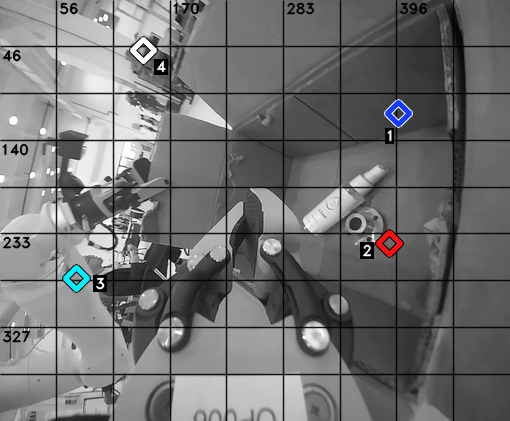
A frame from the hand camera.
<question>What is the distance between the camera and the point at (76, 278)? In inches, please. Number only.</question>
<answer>12.4</answer>
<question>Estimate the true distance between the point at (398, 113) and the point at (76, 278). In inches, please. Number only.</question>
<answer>20.9</answer>
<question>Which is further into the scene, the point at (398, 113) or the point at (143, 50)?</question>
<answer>point at (143, 50)</answer>
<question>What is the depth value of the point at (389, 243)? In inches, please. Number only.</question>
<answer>9.1</answer>
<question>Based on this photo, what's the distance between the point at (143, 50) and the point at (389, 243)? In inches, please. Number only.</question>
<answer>240.5</answer>
